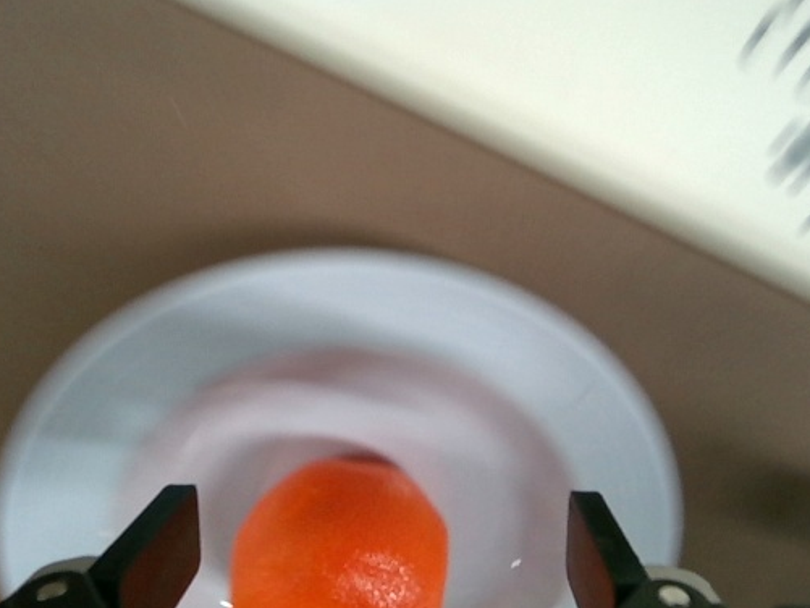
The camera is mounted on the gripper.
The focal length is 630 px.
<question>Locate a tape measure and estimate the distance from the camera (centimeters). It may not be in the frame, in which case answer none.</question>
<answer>none</answer>
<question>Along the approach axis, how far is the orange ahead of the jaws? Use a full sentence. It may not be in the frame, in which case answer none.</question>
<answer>The approach-axis offset between the TCP and the orange is 0.7 centimeters.</answer>
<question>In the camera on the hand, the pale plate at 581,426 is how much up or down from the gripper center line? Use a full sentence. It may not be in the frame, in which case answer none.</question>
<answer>The up/down move of the end effector in its own frame that lines it up with the pale plate at 581,426 is 1.1 centimeters up.</answer>
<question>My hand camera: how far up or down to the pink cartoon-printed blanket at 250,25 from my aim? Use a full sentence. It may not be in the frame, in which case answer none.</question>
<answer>none</answer>
